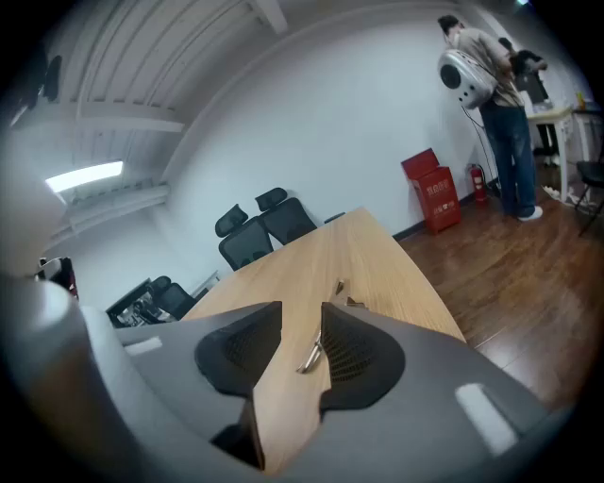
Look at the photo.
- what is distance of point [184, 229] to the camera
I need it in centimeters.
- 187.1cm
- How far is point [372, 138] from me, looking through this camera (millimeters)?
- 970mm
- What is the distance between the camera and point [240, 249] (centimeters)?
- 104.1cm
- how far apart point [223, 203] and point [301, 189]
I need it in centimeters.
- 96.5cm
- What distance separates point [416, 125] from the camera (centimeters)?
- 81.9cm
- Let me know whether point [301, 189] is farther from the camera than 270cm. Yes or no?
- No
